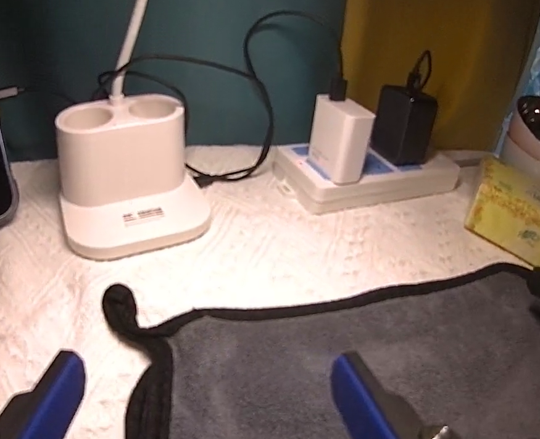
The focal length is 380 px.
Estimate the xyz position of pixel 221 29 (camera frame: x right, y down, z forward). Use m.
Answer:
(-0.035, -0.160, 0.288)

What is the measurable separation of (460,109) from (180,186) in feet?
1.08

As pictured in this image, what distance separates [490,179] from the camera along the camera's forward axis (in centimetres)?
30.0

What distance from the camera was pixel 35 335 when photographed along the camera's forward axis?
0.17 m

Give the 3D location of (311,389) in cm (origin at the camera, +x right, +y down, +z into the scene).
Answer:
(2.1, 7.7, 16.2)

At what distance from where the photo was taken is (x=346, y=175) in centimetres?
29.5

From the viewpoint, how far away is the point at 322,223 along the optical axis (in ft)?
0.95

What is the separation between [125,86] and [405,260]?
257 millimetres

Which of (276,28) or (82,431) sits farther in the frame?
(276,28)

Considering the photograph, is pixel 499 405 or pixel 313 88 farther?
pixel 313 88

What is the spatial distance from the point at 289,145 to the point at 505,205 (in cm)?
21.2

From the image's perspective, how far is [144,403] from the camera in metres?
0.15

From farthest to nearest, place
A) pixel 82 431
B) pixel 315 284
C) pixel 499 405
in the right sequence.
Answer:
1. pixel 315 284
2. pixel 499 405
3. pixel 82 431

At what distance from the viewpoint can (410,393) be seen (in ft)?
0.54

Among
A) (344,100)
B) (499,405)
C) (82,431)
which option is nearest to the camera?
(82,431)

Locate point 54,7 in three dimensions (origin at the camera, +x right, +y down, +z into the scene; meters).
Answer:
(-0.160, -0.176, 0.232)

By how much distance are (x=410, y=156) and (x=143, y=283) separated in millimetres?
262

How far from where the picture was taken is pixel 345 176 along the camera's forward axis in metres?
0.30

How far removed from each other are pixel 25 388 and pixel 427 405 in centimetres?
20.0

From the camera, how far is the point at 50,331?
171mm

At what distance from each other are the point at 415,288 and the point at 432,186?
165 millimetres

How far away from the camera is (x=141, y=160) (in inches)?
9.57

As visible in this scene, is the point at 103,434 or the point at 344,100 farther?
the point at 344,100
